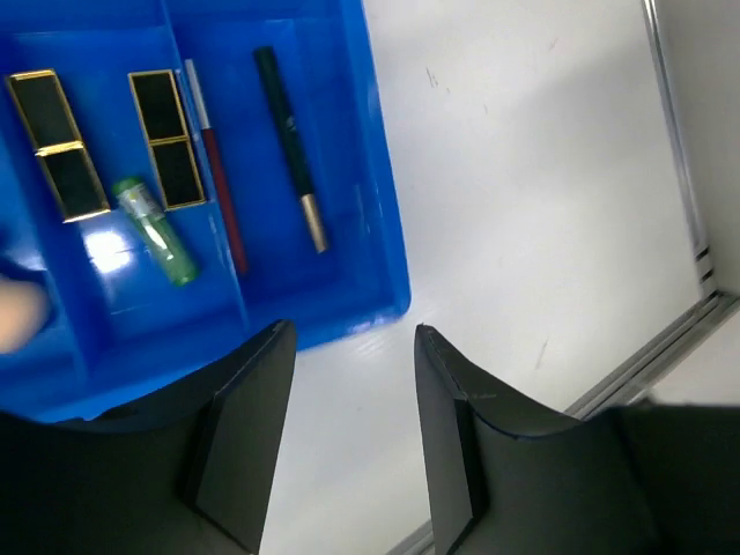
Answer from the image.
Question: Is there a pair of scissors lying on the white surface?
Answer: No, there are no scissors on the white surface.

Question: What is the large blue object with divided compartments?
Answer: A tray or organizer

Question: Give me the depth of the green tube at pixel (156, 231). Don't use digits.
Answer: two hundred sixty-one millimetres

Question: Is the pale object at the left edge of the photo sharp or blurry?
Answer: Blurry

